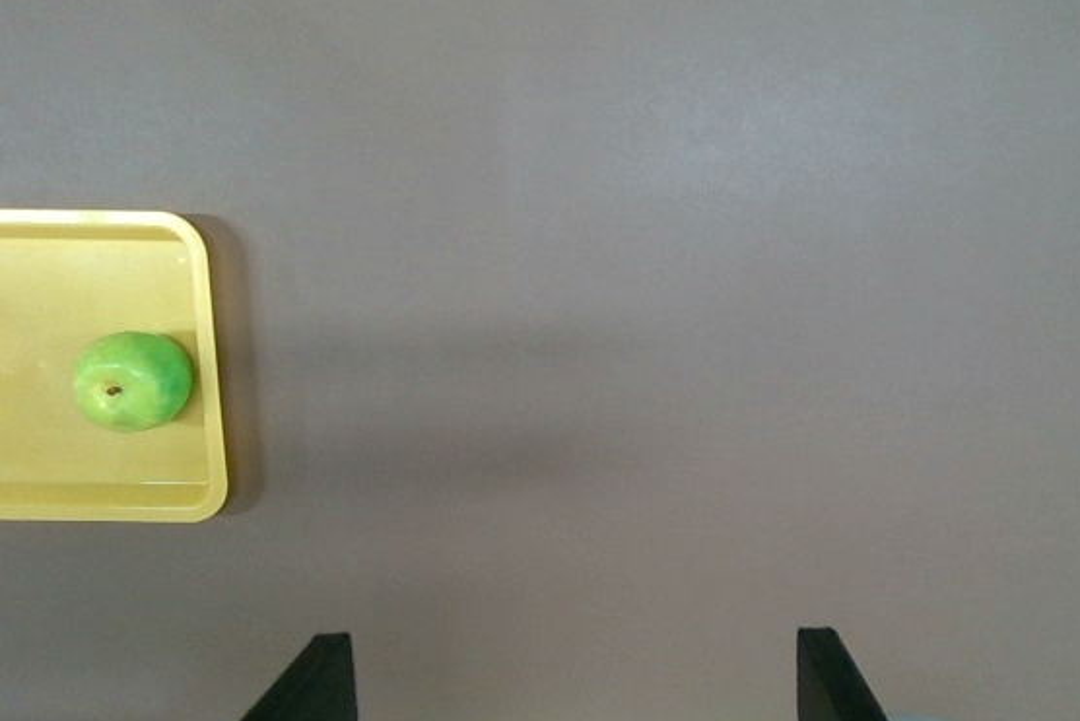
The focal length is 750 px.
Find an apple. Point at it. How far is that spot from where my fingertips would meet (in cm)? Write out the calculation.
Where the fingertips would meet: pixel (576, 644), depth ≈ 16.4 cm
Apple: pixel (135, 381), depth ≈ 58.6 cm
Ahead = object depth - fingertip depth = 58.6 - 16.4 = 42.2 cm
Right of the fingertips ≈ -37.5 cm
Down from the fingertips ≈ -5.1 cm
Distance = √(ahead² + right² + down²) = √(42.2² + (-37.5)² + (-5.1)²) = 56.7 cm
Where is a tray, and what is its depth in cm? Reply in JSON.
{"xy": [204, 486], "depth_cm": 66.5}
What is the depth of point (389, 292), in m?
0.636
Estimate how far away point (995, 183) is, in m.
0.610
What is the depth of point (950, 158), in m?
0.607
